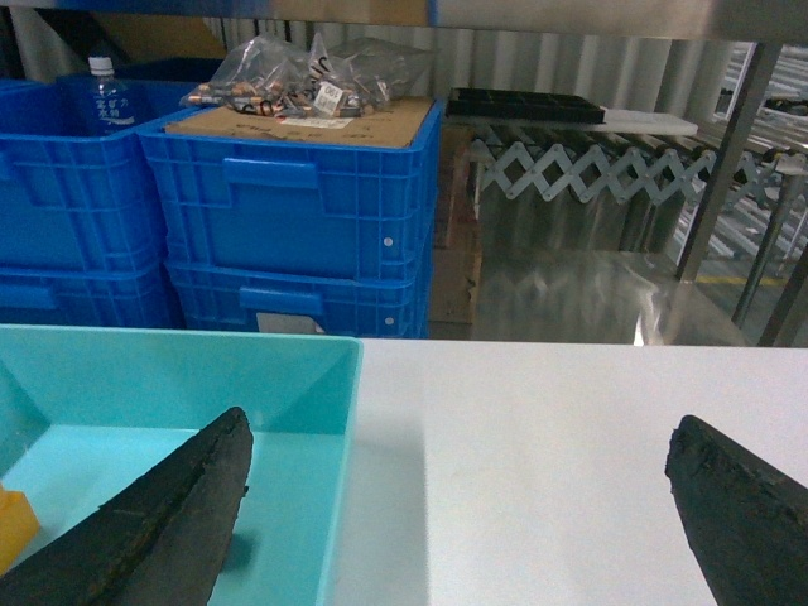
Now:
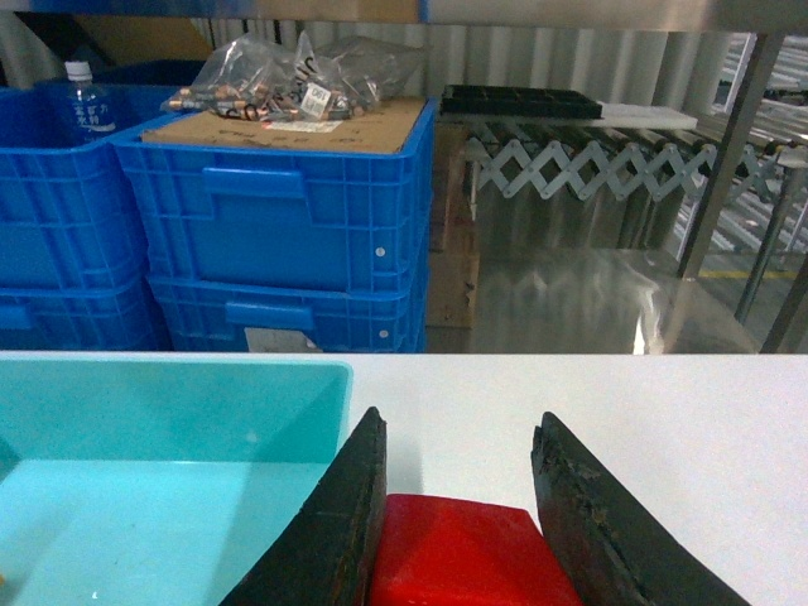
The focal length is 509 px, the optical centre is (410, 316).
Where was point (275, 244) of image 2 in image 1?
[289, 232]
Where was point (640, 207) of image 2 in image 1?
[641, 212]
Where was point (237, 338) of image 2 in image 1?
[249, 323]
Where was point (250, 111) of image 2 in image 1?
[265, 107]
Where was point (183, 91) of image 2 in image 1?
[202, 87]
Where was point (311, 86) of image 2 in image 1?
[324, 84]
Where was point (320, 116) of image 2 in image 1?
[332, 113]
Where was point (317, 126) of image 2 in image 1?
[329, 123]
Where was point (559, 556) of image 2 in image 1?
on the gripper
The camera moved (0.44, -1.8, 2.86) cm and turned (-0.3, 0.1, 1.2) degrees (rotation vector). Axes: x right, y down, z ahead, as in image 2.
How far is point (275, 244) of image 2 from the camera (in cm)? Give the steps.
Match in image 1: (289, 232)
Lens distortion: small
Corrected for the turn = (289, 232) rotated by (0.3, -0.1, -1.2) degrees = (286, 232)
Parallax in y = 232 - 244 = -12 px
Pixels from centre = 232 - 316 = -84 px
Depth = (focal length * move down - pixels from centre * move ahead) / parallax = (509 * (-1.8) - (-84) * 2.86) / (-12) = (-916.2 - (-240.24)) / (-12) = -675.96 / (-12) = 56.3 cm
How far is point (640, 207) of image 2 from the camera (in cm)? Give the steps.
Match in image 1: (641, 212)
Lens distortion: small
Corrected for the turn = (641, 212) rotated by (0.3, -0.1, -1.2) degrees = (638, 204)
Parallax in y = 204 - 207 = -3 px, too small to triangulate
Depth by eye ~ 214.1 cm
